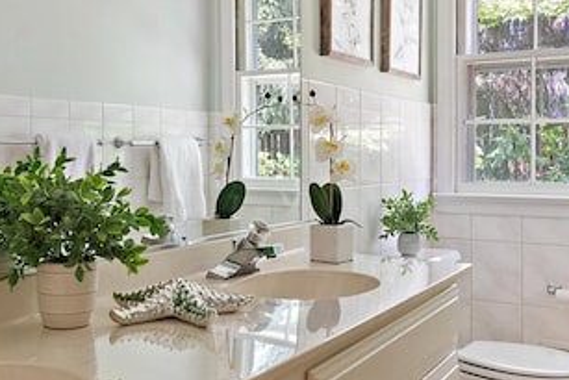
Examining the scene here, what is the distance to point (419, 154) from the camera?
3389 millimetres

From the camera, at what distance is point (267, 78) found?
2.18m

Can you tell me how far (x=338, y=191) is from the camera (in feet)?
7.26

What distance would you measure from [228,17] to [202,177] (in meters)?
0.47

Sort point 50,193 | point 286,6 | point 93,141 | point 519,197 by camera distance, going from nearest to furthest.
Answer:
point 50,193, point 93,141, point 286,6, point 519,197

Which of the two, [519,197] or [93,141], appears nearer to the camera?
[93,141]

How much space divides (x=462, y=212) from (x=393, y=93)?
2.40 feet

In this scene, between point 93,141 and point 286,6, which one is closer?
point 93,141

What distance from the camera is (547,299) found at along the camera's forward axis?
334 cm

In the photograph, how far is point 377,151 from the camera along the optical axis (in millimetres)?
2907

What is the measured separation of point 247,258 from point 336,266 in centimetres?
31

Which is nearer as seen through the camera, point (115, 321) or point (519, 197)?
point (115, 321)

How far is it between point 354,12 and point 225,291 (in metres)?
1.45

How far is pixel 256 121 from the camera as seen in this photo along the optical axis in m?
2.16

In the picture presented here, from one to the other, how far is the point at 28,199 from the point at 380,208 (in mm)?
1925

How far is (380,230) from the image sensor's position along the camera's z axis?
2.99 metres

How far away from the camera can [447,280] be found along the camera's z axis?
191 cm

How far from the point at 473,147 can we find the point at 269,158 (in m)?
1.63

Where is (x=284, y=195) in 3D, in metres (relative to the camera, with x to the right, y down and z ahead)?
(0.00, 0.01, 2.31)

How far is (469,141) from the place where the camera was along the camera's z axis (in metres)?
3.56

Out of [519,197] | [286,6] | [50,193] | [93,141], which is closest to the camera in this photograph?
[50,193]

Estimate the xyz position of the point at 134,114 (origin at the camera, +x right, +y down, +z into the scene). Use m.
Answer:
(-0.34, -0.17, 1.65)

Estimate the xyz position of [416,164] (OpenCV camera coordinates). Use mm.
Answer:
(578, -120, 3335)
